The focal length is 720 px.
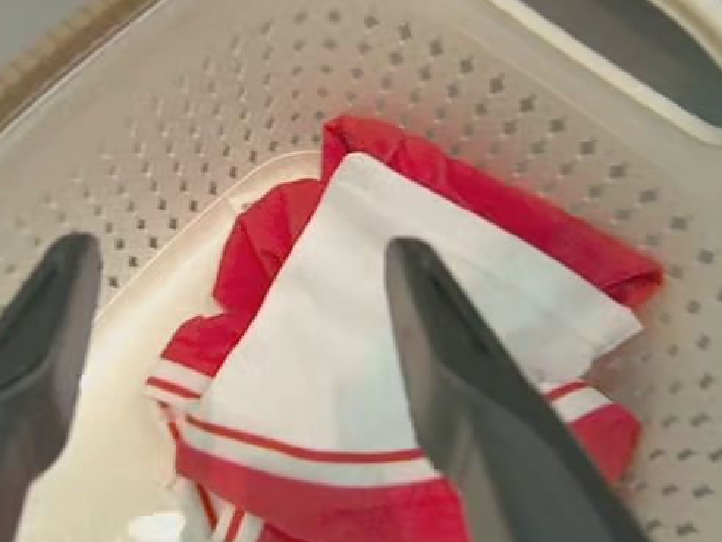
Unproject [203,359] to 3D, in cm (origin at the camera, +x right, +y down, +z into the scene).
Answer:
(-6.5, 3.6, 29.4)

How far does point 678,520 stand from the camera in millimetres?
256

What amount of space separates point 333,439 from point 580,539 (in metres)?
0.199

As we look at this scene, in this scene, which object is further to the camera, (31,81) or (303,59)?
(303,59)

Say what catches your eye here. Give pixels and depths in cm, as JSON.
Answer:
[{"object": "cloth", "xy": [342, 378], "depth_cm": 26.8}]

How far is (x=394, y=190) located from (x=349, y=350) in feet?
0.198

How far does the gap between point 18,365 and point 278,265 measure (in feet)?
0.707

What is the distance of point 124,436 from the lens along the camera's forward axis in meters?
0.306

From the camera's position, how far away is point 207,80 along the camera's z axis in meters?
0.242

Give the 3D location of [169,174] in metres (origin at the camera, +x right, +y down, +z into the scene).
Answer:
(-0.072, -0.037, 0.264)

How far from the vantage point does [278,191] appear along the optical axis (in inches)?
11.71

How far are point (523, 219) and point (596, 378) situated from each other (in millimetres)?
72

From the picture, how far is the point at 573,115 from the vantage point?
0.852 feet

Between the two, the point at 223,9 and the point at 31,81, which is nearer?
the point at 31,81

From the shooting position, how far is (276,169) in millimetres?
320

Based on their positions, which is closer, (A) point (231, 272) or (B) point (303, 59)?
(B) point (303, 59)

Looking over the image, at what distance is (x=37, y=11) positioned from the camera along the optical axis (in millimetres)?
362

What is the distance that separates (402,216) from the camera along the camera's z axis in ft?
0.861
